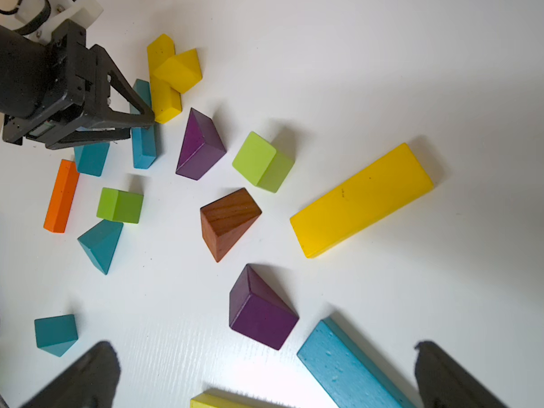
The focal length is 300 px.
Question: If I'm looking through this camera, how far away is the table at (430, 41) (inches)? Number only.
Answer: 8.0

Question: how much deeper in the frame is the brown wedge at (229, 224) than pixel (472, 259)
Use inches. Number only.
Answer: 2.2

Question: What's the distance from my viewpoint to pixel (146, 288) (inches)? Number only.
Answer: 11.7

